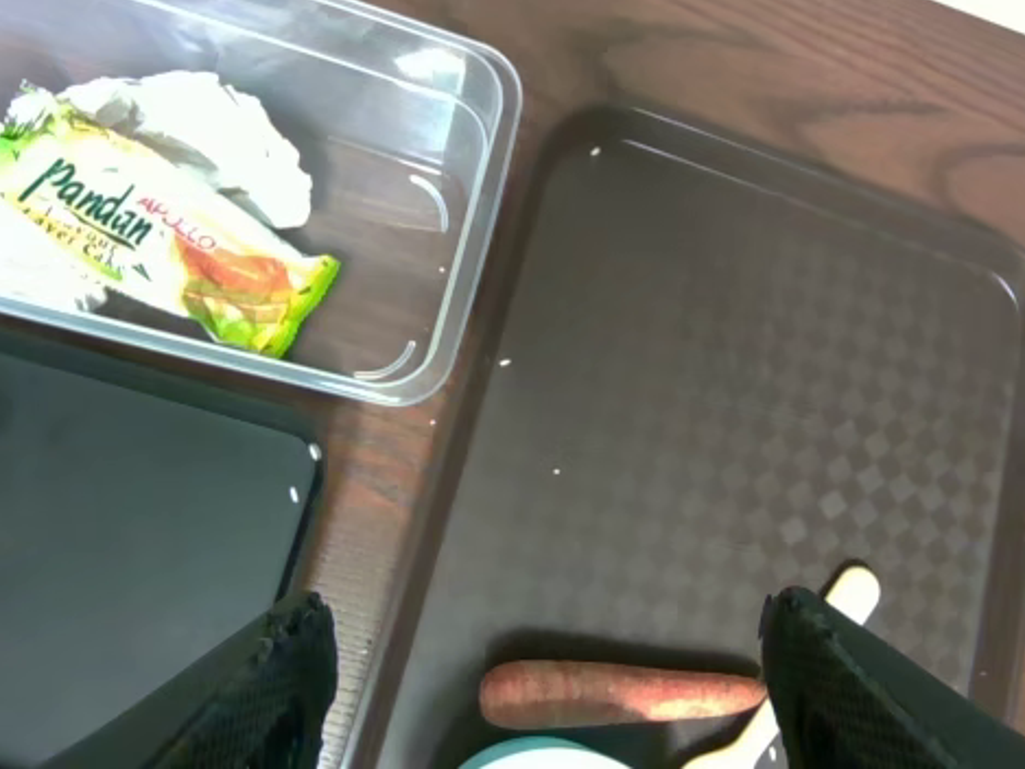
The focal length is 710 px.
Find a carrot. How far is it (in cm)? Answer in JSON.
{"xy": [540, 693], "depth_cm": 29.7}
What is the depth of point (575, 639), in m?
0.323
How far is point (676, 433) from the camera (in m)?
0.344
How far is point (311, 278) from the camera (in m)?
0.309
